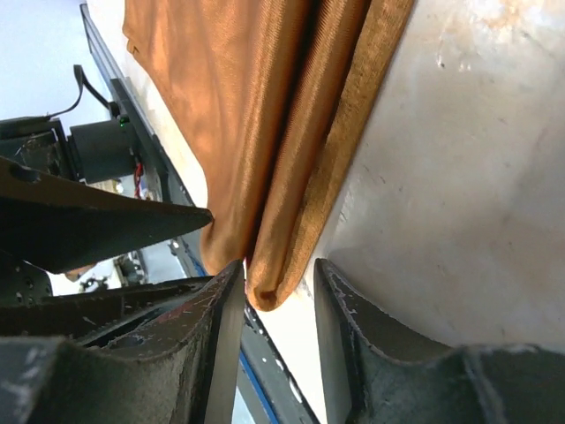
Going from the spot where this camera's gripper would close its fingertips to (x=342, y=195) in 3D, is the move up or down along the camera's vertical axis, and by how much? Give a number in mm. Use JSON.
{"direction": "up", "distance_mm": 27}

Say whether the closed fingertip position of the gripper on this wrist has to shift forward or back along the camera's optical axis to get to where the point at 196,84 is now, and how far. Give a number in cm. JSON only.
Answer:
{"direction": "forward", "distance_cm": 6.9}

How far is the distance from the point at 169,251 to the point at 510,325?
413 mm

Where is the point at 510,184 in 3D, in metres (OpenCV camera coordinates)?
(0.045, -0.005, 0.073)

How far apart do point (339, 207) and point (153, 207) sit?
0.267ft

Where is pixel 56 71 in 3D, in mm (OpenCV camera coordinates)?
(-365, -228, 621)

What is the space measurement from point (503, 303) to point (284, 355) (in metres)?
0.16

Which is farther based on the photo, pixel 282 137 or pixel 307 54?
pixel 282 137

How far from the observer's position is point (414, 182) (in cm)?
9.5

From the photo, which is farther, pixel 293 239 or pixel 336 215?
pixel 293 239

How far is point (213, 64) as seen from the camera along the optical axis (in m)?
0.18

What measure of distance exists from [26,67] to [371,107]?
26.75 inches

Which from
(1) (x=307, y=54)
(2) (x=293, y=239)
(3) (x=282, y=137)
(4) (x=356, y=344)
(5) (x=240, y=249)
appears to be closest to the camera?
(4) (x=356, y=344)

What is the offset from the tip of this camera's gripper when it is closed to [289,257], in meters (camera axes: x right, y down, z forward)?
(0.004, -0.002, 0.012)

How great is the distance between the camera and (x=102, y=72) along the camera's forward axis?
0.56 m

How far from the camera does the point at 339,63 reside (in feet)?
0.33

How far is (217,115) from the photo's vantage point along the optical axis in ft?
0.65

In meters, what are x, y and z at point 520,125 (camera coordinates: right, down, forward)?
(0.043, -0.016, 0.068)

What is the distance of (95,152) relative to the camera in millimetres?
394

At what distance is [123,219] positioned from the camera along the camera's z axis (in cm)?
15.7

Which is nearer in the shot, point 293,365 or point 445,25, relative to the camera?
point 445,25

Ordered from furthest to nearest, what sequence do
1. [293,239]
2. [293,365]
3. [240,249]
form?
[293,365], [240,249], [293,239]

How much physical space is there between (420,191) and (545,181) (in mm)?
30

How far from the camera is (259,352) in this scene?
0.26 m

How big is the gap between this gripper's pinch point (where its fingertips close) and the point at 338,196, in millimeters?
40

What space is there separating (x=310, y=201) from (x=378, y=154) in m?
0.04

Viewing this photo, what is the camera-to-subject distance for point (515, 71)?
2.62 inches
